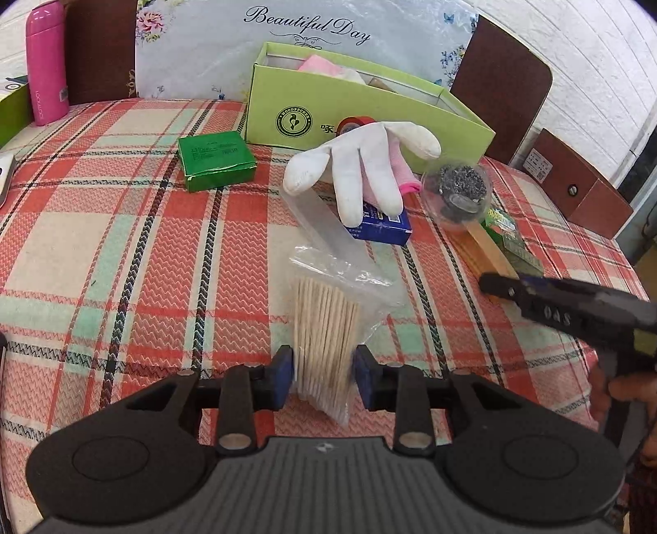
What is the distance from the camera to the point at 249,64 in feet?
1.122

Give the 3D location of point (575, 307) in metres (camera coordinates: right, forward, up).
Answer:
(0.156, 0.142, -0.018)

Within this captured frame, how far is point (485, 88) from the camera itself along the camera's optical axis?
1.287ft

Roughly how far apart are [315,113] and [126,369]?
269 millimetres

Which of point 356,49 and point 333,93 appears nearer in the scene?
point 333,93

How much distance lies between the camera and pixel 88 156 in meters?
0.225

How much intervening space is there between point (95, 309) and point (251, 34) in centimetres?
38.3

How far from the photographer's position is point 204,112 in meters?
0.321

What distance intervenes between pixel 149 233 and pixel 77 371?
0.111 m

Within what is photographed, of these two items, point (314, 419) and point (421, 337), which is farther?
point (421, 337)

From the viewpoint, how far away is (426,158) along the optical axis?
0.711ft

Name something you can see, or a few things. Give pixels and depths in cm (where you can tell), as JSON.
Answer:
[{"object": "pink flask", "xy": [46, 61]}, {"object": "open lime-green box", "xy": [361, 107], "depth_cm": 26.6}, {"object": "blue box", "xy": [379, 224], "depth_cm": 23.4}, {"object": "small green packet", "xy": [216, 160], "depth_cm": 23.2}, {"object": "white glove", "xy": [361, 164], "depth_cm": 22.2}]

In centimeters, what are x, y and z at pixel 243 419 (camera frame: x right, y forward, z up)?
(-2.0, 6.9, -3.5)

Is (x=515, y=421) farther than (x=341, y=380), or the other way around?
(x=341, y=380)

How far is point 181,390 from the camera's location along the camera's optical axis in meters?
0.080

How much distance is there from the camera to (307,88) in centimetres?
24.6

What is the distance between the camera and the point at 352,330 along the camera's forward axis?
156mm

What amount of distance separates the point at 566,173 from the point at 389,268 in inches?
19.51
